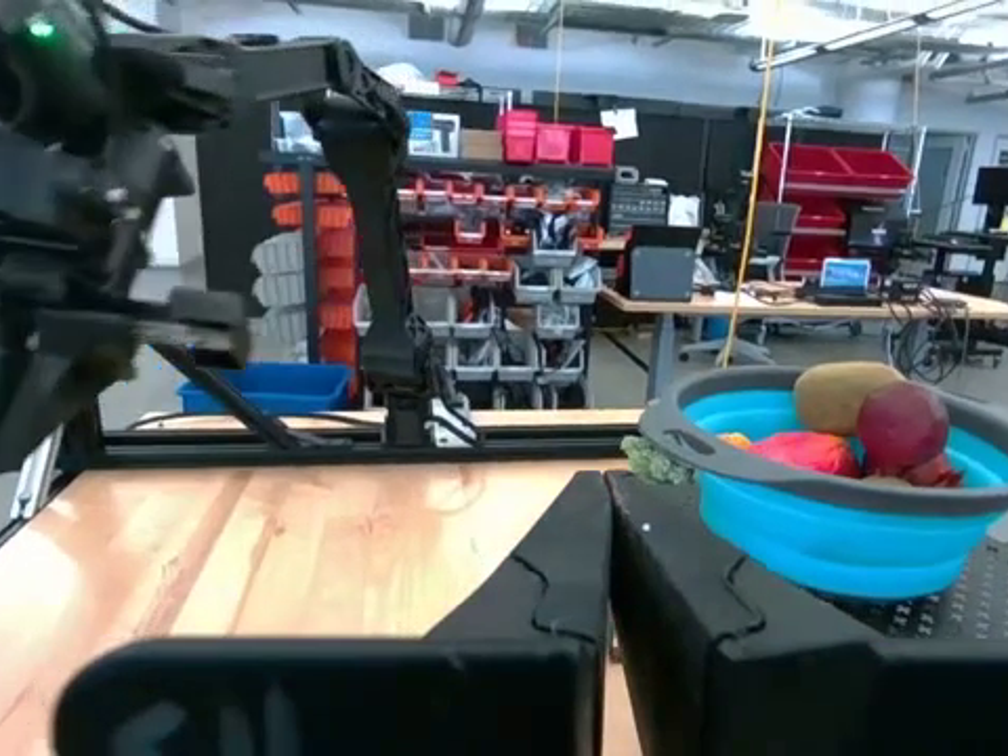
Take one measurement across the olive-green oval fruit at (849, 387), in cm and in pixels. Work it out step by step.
Real size ≈ 4.5 cm
Edges: (849, 362), (849, 433)
Size in pixels = 433 - 362 = 71 px
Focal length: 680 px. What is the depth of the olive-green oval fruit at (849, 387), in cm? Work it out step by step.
Depth = focal length * real size / size in pixels = 680 * 4.5 / 71 = 43.1 cm
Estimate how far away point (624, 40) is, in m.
5.19
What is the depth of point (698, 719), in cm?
6.2
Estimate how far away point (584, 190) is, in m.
2.41
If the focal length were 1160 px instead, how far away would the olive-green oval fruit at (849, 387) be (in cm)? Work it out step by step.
Depth = focal length * real size / size in pixels = 1160 * 4.5 / 71 = 73.5 cm
